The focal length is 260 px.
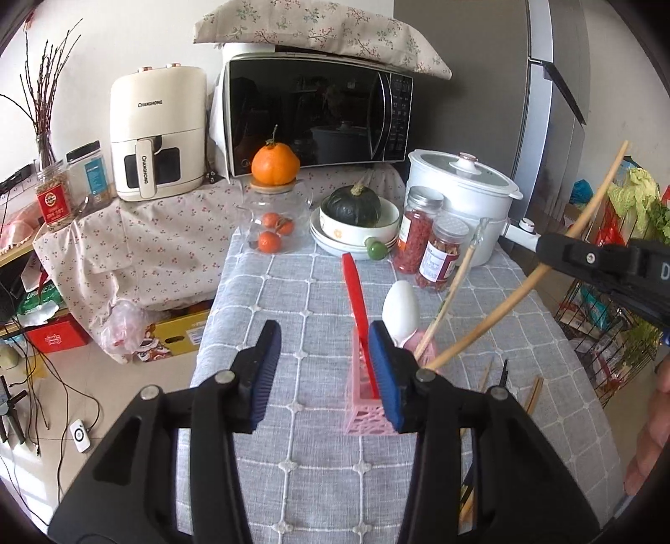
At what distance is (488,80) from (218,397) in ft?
2.644

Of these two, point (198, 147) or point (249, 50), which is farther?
point (198, 147)

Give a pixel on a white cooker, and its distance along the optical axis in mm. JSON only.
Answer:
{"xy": [461, 201], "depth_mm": 367}

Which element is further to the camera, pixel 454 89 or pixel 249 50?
pixel 454 89

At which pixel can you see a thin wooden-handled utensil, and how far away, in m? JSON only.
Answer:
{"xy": [455, 288], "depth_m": 0.189}

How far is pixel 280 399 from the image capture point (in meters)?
0.250

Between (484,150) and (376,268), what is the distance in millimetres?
485

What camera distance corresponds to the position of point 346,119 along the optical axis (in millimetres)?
505

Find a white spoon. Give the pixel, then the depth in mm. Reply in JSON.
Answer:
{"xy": [400, 307], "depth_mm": 207}

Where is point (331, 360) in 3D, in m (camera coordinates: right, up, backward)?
(0.010, -0.118, -0.295)

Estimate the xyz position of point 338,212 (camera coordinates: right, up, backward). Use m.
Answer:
(0.026, 0.087, -0.435)

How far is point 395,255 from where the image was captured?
1.444 ft

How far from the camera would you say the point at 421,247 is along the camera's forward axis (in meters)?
0.399

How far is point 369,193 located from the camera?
45.0 centimetres

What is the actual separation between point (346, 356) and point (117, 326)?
47.7 centimetres

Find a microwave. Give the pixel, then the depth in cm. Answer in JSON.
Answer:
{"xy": [317, 117], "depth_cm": 47.8}

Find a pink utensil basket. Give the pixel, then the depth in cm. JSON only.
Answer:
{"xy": [364, 407], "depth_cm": 17.2}

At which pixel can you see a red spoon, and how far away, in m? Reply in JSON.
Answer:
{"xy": [355, 288], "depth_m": 0.204}

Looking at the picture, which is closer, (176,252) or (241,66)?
(241,66)

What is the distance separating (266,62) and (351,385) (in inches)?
20.13

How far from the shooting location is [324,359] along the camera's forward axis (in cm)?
29.5

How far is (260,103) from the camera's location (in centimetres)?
40.7

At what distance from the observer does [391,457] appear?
0.646 feet
